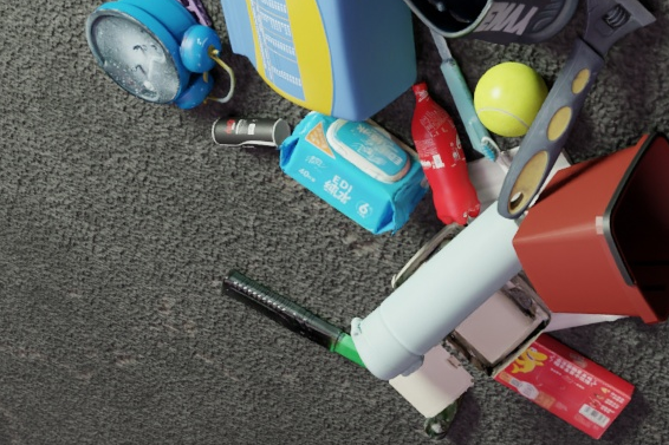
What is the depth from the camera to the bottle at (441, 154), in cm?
103.0
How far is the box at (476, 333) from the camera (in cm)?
112.7
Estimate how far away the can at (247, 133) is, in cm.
113.9
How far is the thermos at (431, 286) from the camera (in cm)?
104.0
